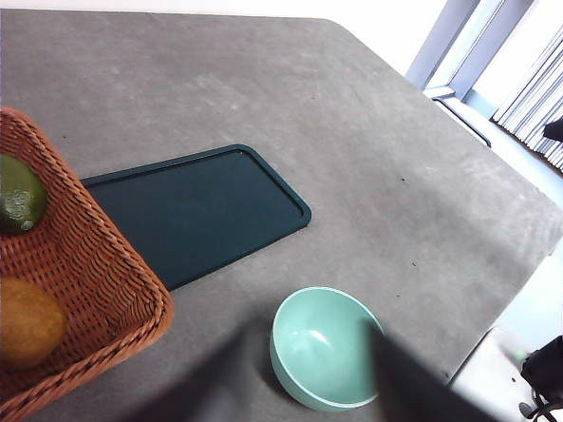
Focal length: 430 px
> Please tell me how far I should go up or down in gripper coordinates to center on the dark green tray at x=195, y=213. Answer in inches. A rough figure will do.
Move the gripper 4 inches down.
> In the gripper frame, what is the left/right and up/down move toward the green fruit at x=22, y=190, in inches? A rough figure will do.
Move 10 inches to the left and 1 inch down.
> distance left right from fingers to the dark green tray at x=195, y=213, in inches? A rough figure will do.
That's 5 inches to the left.
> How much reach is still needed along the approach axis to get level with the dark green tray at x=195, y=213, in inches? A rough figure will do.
About 15 inches, forward only.
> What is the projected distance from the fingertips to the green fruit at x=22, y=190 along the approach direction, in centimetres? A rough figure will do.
Estimated 25 centimetres.
